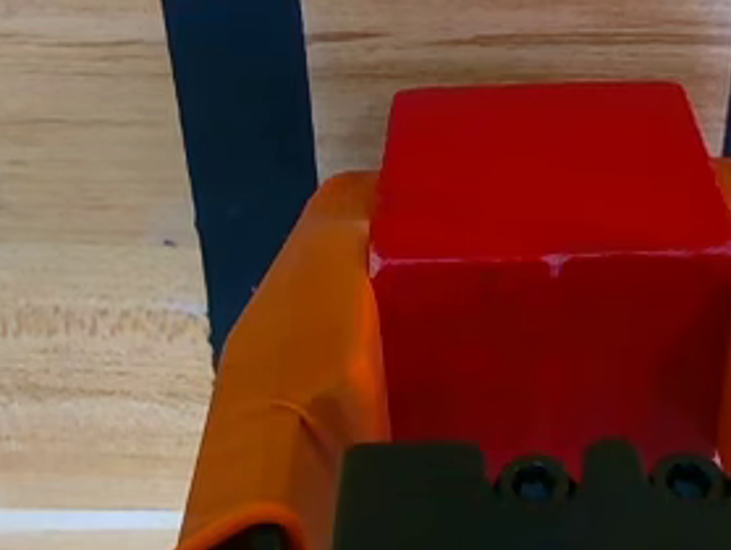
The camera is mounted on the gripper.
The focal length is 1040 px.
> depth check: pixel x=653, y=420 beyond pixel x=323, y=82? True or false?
False
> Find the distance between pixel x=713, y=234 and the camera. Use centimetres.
About 10.8 cm
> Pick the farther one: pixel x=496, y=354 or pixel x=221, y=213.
Pixel x=221, y=213
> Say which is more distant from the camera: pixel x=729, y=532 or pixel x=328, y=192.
Pixel x=328, y=192
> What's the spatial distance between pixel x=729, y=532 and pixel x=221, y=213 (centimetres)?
About 10.8 cm
